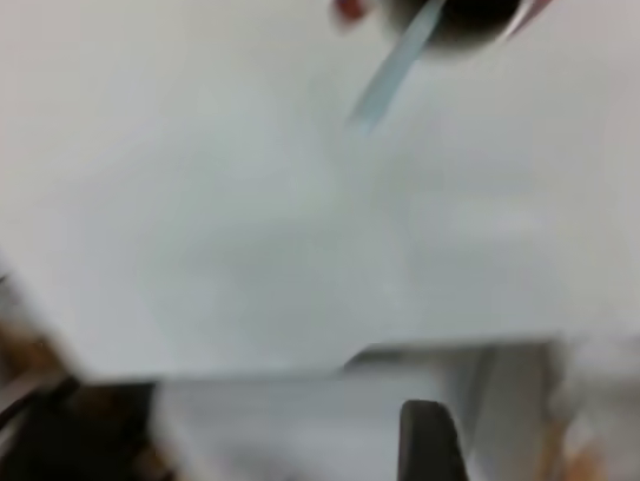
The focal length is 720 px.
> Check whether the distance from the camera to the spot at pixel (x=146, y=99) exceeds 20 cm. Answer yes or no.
yes
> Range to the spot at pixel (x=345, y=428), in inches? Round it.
35 in or so.
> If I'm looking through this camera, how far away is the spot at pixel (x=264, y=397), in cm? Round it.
I'd estimate 94 cm.
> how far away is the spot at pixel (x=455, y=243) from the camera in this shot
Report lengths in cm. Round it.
About 51 cm from the camera.
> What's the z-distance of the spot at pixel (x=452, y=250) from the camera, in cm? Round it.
Roughly 51 cm.
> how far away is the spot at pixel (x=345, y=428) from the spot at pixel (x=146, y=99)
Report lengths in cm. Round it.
Best guess: 50 cm.
